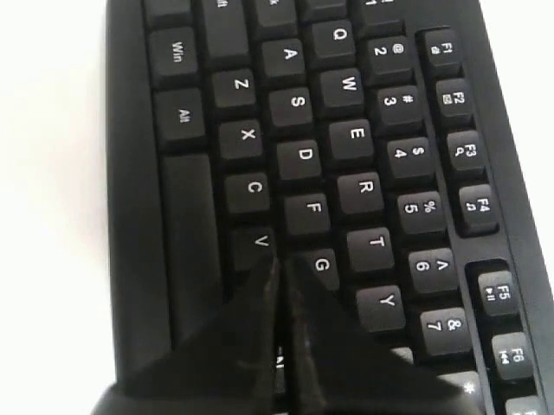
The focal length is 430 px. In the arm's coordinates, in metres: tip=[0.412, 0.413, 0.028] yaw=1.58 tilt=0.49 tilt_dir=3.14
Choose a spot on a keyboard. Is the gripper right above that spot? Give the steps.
Keyboard: at (331, 133)
Where the gripper would land: (279, 302)
Error right in the image ~ 0.018 m
Error up in the image ~ 0.057 m
Image right, in the arm's axes = (cos(yaw), sin(yaw)) = (cos(1.58), sin(1.58)) = (-0.009, 1.000)
Image up, in the arm's axes = (-sin(yaw), cos(yaw)) = (-1.000, -0.009)
Move = error right * image right + error up * image up = 0.018 * (-0.009, 1.000) + 0.057 * (-1.000, -0.009) = (-0.057, 0.017) m
Goal = tip + move = (0.412, 0.413) + (-0.057, 0.017) = (0.355, 0.430) m
Length of the move = sqrt((-0.057)**2 + 0.017**2) = 0.059 m
Lined up (within 0.02 m)? 0.059 >= 0.02, so no
